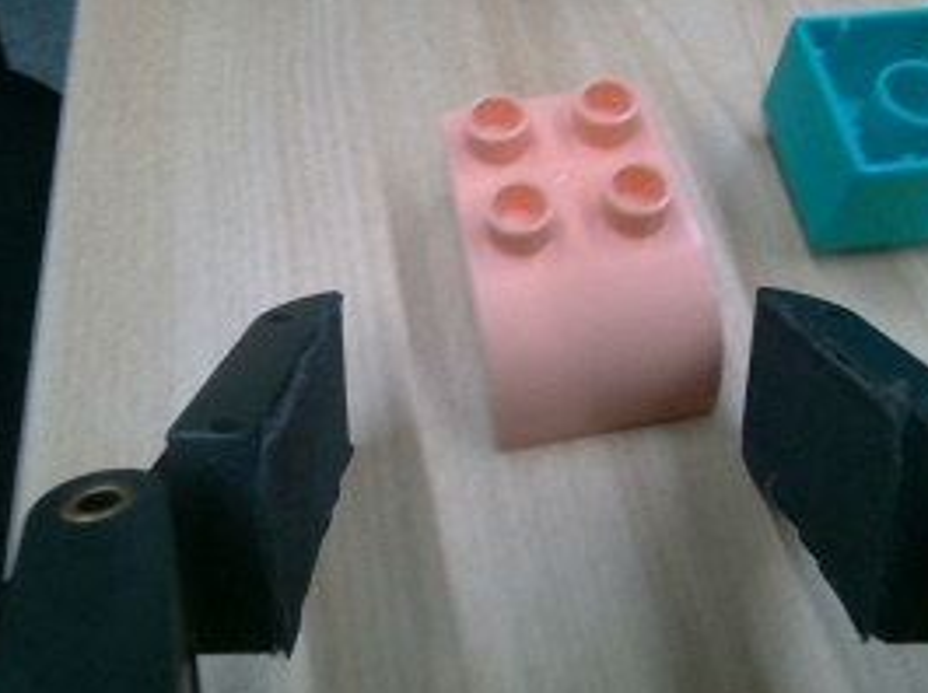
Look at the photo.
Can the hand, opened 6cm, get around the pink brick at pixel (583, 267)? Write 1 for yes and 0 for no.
1
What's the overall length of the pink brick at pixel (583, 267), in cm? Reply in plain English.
It comes to about 5cm.
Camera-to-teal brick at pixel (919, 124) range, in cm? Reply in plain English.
Estimated at 11cm.
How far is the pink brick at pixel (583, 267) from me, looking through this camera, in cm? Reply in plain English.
Roughly 10cm.
